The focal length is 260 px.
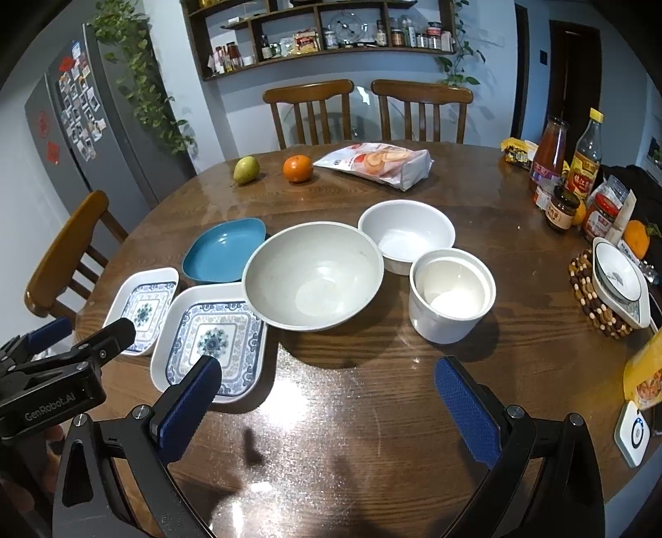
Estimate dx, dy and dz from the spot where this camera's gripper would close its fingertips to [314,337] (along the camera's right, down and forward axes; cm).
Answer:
(-1.5, 1.9, 13.2)

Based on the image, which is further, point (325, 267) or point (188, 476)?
point (325, 267)

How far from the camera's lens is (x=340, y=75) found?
101.0cm

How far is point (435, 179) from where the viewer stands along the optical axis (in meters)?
0.44

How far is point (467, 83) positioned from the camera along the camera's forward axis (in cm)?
88.3

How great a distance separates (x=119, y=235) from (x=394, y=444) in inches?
32.57

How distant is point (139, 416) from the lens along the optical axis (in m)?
0.06

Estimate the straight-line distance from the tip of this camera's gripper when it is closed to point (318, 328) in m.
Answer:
0.08

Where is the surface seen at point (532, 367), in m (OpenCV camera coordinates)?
(0.215, 0.088, 0.195)

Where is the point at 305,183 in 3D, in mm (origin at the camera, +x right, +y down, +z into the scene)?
(-45, -198, 477)

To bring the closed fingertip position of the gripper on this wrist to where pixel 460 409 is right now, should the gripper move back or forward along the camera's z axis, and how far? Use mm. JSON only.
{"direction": "back", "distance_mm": 46}

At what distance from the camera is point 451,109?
1061mm

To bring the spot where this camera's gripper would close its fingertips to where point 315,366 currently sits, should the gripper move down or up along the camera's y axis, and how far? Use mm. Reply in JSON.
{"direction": "down", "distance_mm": 45}

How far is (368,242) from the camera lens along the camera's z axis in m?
0.26

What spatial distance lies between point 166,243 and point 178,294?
164 mm

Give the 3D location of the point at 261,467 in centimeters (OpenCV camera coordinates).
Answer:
(-5.9, 16.3, 17.8)

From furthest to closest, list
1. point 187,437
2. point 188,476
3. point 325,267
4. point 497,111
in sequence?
point 497,111, point 325,267, point 188,476, point 187,437

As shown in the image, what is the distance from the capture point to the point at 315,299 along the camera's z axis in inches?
11.20

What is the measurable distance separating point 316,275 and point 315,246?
34 mm

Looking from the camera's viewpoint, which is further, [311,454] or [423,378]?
[423,378]

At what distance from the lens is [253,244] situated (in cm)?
36.2

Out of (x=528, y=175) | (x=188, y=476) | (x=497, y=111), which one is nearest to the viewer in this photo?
(x=188, y=476)

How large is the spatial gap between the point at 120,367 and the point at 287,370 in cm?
25.3

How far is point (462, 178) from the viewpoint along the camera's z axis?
0.44m

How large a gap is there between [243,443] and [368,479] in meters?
0.12

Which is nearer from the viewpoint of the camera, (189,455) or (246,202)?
(189,455)

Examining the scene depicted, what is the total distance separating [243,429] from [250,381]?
0.05 meters
